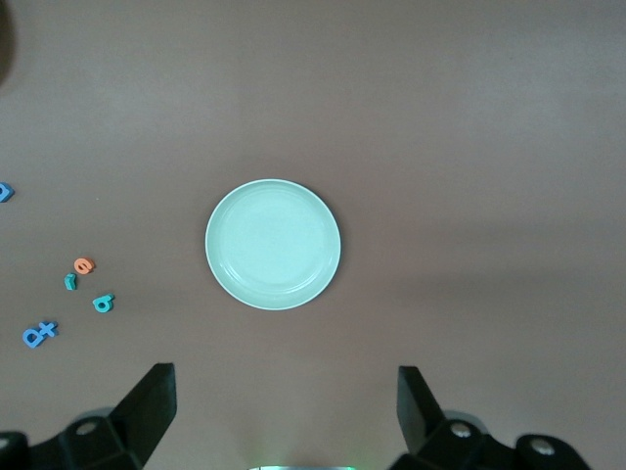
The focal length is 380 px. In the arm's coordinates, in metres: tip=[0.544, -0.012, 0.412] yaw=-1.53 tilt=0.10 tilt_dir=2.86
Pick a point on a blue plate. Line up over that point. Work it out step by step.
Blue plate: at (272, 232)
Where the gripper would land: (313, 220)
Offset right in the image ≈ -0.062 m
Offset up in the image ≈ -0.019 m
Image right, in the arm's axes = (cos(yaw), sin(yaw)) = (cos(-1.53), sin(-1.53)) = (0.041, -0.999)
Image up, in the arm's axes = (-sin(yaw), cos(yaw)) = (0.999, 0.041)
Move = offset right × image right + offset up × image up = -0.062 × (0.041, -0.999) + (-0.019) × (0.999, 0.041) = (-0.022, 0.061) m
New position = tip + move = (0.544, -0.012) + (-0.022, 0.061) = (0.522, 0.049) m
Distance to move = √((-0.022)² + 0.061²) = 0.065 m
Lined up before the move (within 0.02 m)? 0.065 ≥ 0.02, so no
